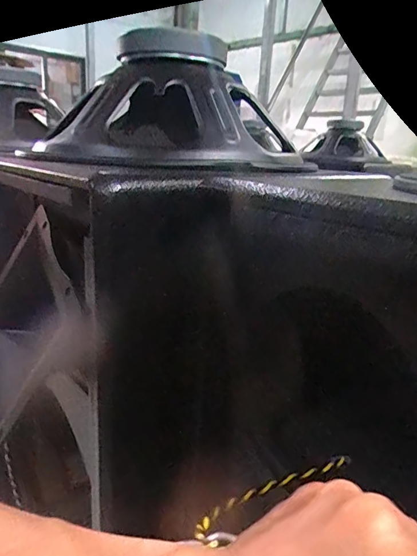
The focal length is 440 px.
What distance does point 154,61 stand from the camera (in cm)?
46.5

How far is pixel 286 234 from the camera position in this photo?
1.209 ft

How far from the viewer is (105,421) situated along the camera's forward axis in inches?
14.89

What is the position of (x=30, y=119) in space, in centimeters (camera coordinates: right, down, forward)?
(-42.5, -37.8, 104.2)

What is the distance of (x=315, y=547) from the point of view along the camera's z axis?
15.2cm

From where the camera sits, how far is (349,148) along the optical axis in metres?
1.587

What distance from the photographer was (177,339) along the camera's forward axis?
1.241 ft

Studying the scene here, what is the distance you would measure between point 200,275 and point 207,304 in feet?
0.088

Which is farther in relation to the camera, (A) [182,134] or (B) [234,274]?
(A) [182,134]

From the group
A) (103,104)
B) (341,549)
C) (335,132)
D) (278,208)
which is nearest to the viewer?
(341,549)

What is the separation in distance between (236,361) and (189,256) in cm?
10.6

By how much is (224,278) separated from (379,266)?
13.4 cm

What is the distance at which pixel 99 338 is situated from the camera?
1.199 ft

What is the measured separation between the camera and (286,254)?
0.375 metres

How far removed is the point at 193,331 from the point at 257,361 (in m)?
0.066

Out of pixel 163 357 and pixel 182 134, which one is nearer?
pixel 163 357

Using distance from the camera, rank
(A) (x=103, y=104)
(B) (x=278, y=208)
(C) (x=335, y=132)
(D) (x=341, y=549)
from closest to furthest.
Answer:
(D) (x=341, y=549) < (B) (x=278, y=208) < (A) (x=103, y=104) < (C) (x=335, y=132)

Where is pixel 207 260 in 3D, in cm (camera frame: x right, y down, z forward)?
(-0.1, -1.5, 36.7)

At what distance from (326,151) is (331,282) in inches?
54.19

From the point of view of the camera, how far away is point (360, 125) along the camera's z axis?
5.297 ft

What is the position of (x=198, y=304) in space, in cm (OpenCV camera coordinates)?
(-0.9, 2.2, 37.5)
